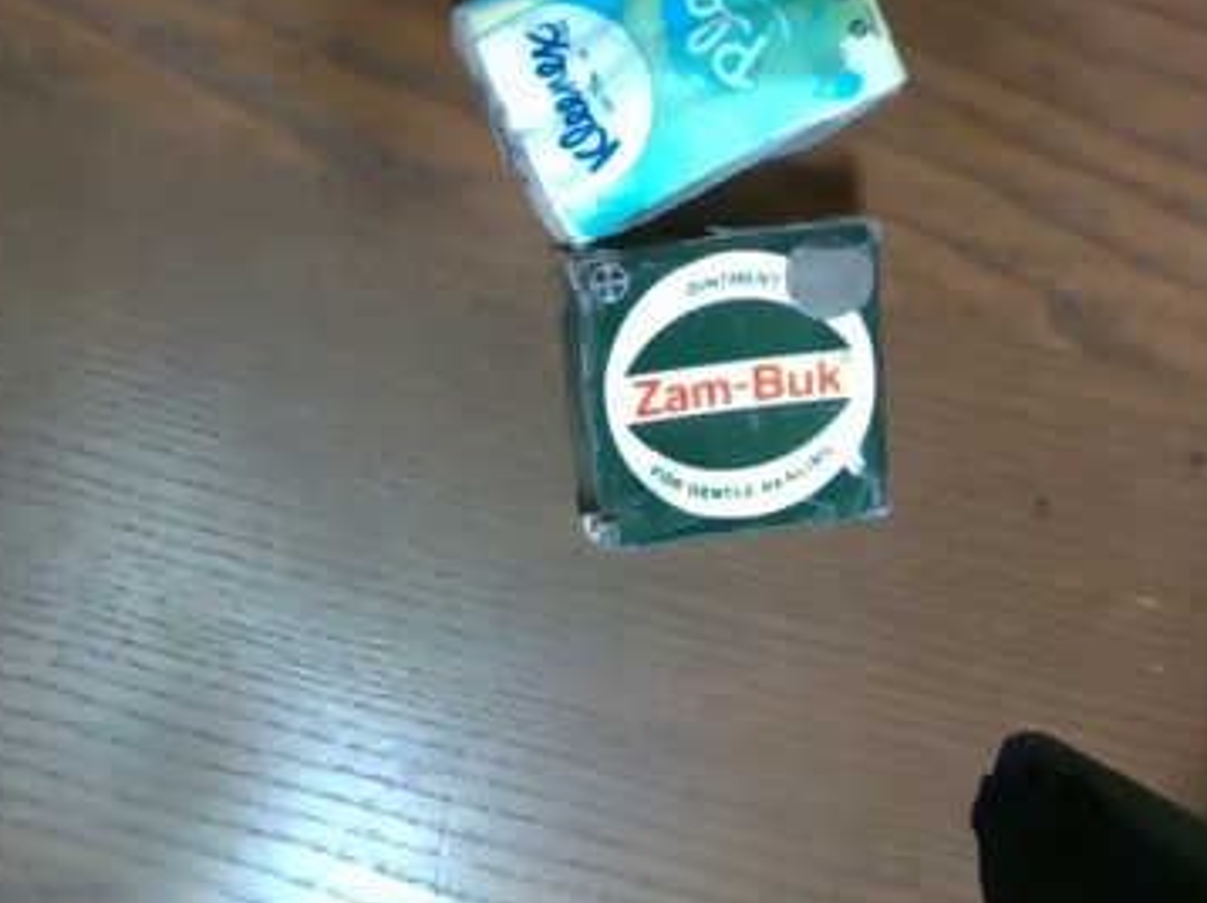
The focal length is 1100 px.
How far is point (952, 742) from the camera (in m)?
0.269
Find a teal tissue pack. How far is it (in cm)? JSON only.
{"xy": [679, 52], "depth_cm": 20.2}
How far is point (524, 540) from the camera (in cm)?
25.4
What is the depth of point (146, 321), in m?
0.241
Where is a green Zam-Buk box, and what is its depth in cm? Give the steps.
Position in the image: (723, 355)
Edges: (572, 402), (880, 365)
Apparent size = √((880 - 572)² + (402 - 365)²) = 310 px
True size ≈ 6.3 cm
Distance from the camera = focal length × true size / apparent size = 1100 × 6.3 / 310 = 22.4 cm
